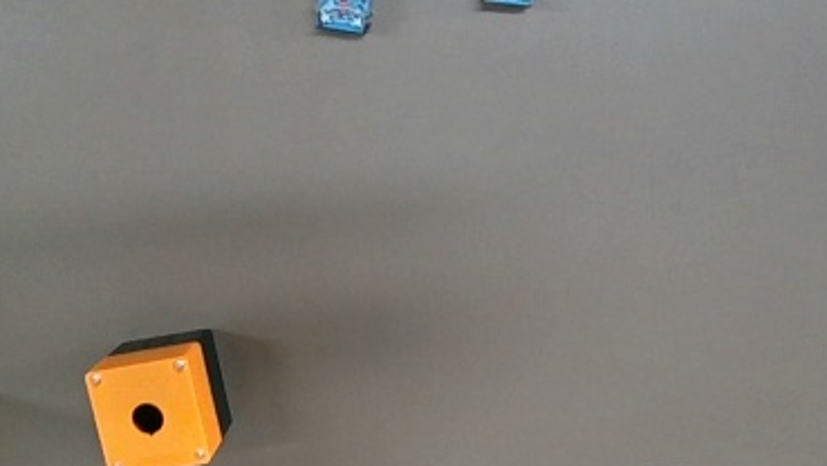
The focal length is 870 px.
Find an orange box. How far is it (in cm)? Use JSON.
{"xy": [158, 390], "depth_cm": 58.5}
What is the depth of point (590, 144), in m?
0.624
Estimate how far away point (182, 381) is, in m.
0.584
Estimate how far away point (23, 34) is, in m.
0.618
